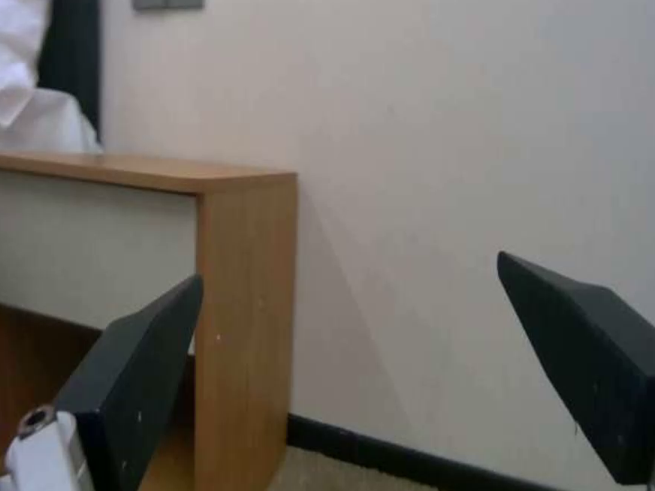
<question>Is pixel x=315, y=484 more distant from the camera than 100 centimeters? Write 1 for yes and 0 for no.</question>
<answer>0</answer>
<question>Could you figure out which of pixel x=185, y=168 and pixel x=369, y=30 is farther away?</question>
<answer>pixel x=369, y=30</answer>
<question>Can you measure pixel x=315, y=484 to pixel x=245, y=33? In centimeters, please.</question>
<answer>67.5</answer>
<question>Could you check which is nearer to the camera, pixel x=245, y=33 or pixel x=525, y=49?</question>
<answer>pixel x=525, y=49</answer>
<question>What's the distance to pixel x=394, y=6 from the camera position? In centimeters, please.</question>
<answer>63.9</answer>
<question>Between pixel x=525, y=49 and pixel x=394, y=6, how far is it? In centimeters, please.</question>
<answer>22.4</answer>
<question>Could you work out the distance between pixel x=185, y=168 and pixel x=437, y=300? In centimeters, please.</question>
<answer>46.6</answer>
